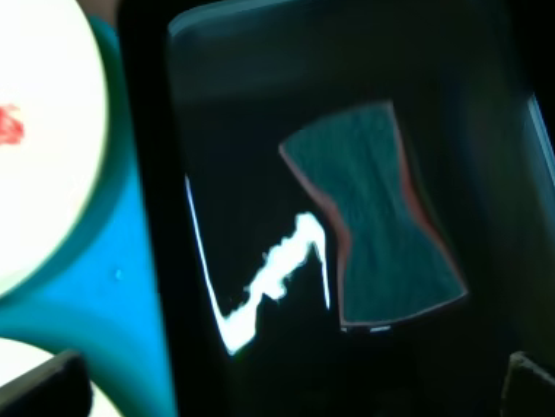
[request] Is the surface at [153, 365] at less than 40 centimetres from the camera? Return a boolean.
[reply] True
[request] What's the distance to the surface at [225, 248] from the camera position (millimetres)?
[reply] 224 millimetres.
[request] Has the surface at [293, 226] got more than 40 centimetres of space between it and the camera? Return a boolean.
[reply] False
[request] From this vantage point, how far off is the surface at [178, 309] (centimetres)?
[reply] 20.1 centimetres.
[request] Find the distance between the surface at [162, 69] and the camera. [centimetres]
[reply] 23.5 centimetres.
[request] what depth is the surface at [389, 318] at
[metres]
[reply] 0.212 metres.
